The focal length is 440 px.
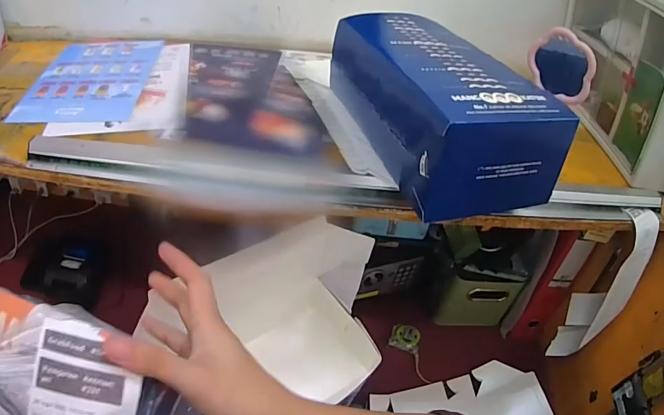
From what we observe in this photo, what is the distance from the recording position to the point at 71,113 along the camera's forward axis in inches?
20.91

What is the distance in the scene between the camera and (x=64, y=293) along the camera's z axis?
716 mm

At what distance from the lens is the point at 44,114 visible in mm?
520

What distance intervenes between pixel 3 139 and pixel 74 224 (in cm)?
39.1

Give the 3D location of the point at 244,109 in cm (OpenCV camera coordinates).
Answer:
(-12.0, -13.6, 58.6)

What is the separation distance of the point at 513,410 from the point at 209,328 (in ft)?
2.388

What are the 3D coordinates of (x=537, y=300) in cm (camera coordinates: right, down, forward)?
(42.6, 19.8, 81.1)

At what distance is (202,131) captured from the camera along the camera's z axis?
542 mm

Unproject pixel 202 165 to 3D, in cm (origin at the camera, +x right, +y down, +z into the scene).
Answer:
(-15.2, -4.9, 49.3)

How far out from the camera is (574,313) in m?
0.686

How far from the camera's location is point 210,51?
73.6cm

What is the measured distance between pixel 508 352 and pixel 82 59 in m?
1.028

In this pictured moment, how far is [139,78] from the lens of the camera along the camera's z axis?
628mm

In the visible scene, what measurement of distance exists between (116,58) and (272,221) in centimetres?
45.6

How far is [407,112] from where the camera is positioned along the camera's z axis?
1.374ft

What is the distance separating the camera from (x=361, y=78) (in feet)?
1.711

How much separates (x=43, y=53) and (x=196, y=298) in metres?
0.721

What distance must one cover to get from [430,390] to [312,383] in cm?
39.6
